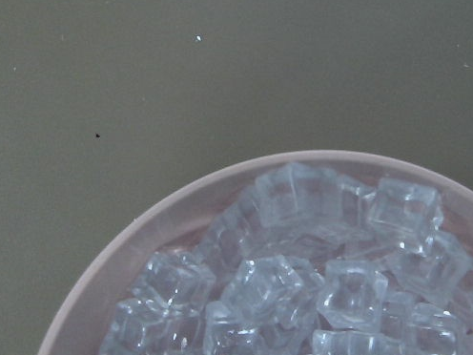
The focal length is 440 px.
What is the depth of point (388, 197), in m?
0.163
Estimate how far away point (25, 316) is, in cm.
23.6
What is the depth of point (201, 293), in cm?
18.0
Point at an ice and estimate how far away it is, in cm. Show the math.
Position in the image: (350, 299)
Edge pixels: (345, 327), (357, 261)
Span in the image = sqrt((357 - 345)^2 + (327 - 261)^2) = 67 px
Real span: about 2.7 cm
Distance = focal length * real span / span in the image = 440 * 2.7 / 67 = 17.7 cm
